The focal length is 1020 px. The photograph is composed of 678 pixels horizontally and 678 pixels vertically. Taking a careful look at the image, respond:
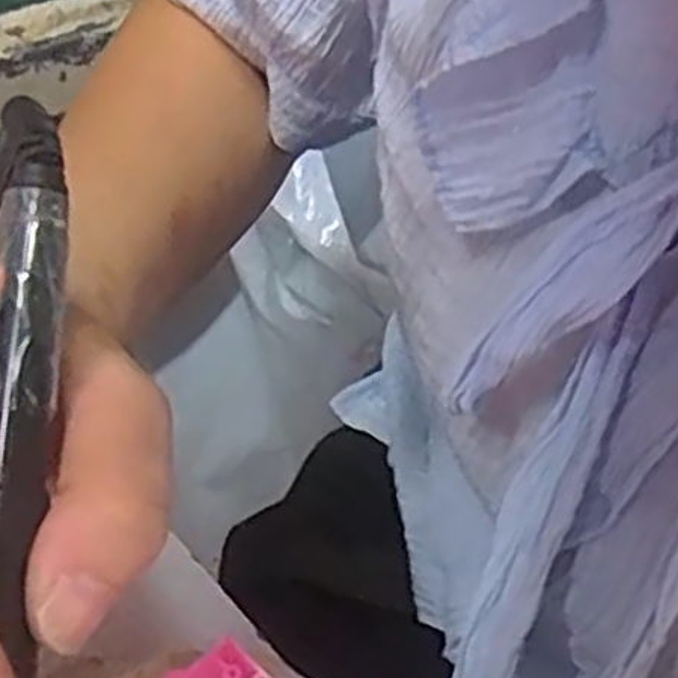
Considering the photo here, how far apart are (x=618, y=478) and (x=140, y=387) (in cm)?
12.4

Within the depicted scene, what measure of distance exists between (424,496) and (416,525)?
11mm

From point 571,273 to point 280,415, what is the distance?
0.678 metres

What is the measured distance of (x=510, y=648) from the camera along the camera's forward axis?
0.922ft

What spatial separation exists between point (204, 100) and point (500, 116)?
0.138 meters

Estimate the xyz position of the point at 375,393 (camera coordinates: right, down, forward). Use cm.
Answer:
(1.6, 2.4, 46.3)

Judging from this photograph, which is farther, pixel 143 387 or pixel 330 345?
pixel 330 345

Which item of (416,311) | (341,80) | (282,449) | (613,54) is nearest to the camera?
(613,54)

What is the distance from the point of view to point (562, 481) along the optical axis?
0.861ft

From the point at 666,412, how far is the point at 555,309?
0.042 meters

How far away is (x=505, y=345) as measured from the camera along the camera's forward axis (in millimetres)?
239

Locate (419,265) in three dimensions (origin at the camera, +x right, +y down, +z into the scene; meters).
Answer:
(0.023, -0.021, 0.298)

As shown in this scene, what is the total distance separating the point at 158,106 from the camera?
0.343 m

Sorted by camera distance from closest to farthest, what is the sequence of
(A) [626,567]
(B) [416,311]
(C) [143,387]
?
(C) [143,387], (A) [626,567], (B) [416,311]

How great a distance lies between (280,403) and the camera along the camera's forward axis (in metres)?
0.883

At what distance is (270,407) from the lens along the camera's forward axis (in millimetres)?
889

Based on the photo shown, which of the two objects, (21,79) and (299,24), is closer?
(299,24)

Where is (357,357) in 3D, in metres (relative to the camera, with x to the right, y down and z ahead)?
(0.014, 0.014, 0.794)

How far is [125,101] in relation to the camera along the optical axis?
0.341m

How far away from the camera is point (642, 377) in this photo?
25.1 centimetres

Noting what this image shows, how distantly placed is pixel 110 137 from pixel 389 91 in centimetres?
9.4

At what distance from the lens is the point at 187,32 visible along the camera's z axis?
0.380 m

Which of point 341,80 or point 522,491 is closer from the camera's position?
point 522,491
